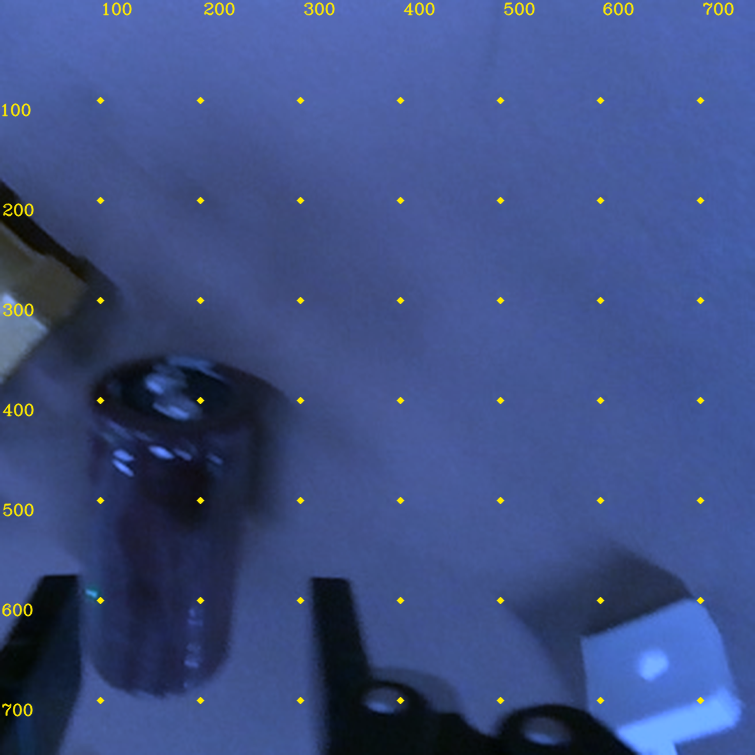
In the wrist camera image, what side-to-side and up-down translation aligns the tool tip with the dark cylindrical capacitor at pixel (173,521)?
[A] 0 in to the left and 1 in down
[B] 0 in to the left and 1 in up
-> [B] 0 in to the left and 1 in up
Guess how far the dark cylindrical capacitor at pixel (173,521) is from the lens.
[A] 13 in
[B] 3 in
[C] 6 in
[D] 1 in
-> [C] 6 in
